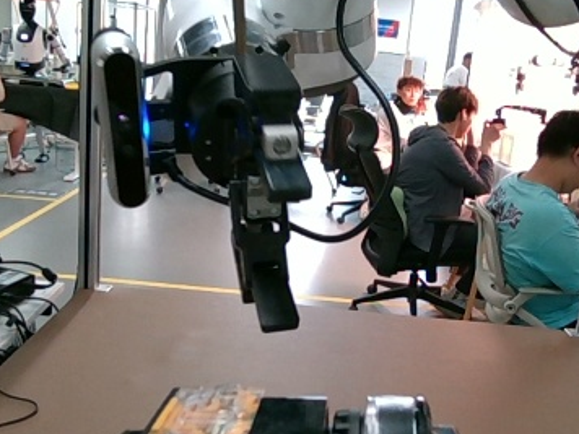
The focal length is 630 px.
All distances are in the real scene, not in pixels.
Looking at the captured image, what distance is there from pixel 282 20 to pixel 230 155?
13.3cm

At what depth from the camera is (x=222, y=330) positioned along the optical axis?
4.332 ft

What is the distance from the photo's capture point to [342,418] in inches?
5.65

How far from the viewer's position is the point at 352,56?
0.483m

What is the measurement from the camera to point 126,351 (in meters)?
1.198

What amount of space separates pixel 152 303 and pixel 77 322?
18.4 centimetres

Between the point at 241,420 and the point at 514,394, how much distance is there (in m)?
1.128

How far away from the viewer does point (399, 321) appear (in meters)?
1.446

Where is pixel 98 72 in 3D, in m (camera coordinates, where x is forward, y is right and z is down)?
(0.365, -0.108, -0.082)

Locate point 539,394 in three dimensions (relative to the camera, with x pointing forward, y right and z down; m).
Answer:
(1.153, 0.470, 0.333)

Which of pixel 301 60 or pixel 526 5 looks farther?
pixel 526 5

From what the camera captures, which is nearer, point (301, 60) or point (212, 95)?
point (212, 95)

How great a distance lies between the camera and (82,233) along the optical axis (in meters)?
1.419

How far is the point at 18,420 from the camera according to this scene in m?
0.957

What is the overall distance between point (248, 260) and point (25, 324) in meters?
0.984

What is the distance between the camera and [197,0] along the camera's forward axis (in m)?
0.499

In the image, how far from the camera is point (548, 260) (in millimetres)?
2146

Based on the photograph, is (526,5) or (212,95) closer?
(212,95)

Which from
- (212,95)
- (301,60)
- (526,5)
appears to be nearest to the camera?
(212,95)

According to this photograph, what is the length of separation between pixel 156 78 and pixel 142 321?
98.9 centimetres

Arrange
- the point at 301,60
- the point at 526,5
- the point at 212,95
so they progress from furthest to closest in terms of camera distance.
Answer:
1. the point at 526,5
2. the point at 301,60
3. the point at 212,95

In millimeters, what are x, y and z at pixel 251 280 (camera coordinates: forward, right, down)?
(420, -25, 42)

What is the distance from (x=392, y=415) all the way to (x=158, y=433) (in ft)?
0.174
